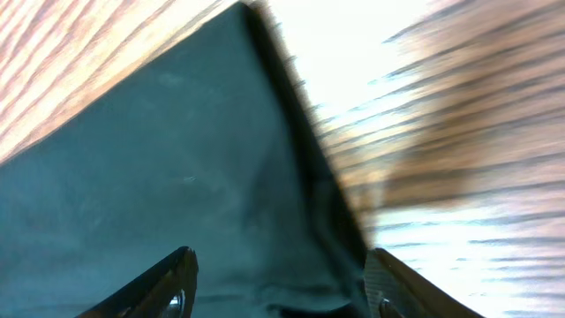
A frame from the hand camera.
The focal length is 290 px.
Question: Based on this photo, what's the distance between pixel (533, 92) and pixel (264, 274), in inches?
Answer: 4.9 in.

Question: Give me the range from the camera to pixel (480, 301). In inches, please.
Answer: 4.2 in.

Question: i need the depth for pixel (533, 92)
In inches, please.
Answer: 3.1 in.

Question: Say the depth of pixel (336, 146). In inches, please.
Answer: 4.2 in.

